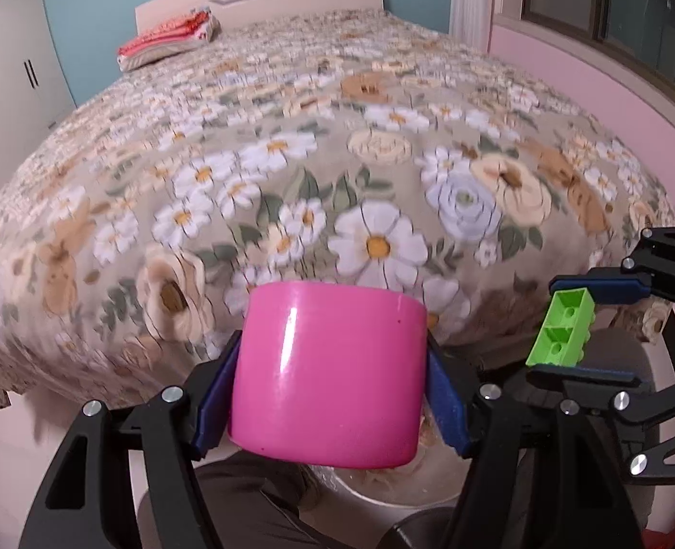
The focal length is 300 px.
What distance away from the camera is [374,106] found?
0.345m

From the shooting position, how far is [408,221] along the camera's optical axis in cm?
22.9

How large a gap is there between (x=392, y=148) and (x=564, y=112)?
1.453 ft

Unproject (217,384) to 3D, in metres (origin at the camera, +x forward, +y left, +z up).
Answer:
(0.081, 0.037, -0.034)

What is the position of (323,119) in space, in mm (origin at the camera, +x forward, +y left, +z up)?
(320, 16, 186)

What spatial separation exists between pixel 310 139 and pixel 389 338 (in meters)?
0.259

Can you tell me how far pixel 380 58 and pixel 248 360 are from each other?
0.701 m

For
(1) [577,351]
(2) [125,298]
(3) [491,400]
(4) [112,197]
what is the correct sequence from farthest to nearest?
1. (4) [112,197]
2. (2) [125,298]
3. (1) [577,351]
4. (3) [491,400]

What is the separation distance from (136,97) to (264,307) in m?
0.991

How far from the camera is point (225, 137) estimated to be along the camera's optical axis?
325 mm

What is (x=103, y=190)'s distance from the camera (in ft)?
0.935

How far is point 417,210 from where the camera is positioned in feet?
0.757

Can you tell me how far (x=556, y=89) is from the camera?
0.454 meters

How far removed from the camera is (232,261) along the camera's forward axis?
22.4cm

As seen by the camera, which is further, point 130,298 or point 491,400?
point 130,298

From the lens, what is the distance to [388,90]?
0.392m

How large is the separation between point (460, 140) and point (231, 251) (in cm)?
26.0

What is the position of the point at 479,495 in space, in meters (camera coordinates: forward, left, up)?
(0.043, -0.030, -0.046)

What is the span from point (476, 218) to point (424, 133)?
5.10 inches

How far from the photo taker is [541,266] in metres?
0.227

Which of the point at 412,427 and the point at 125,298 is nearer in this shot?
the point at 412,427

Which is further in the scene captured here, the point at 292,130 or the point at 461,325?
the point at 292,130

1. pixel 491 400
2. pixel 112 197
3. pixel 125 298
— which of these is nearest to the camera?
pixel 491 400
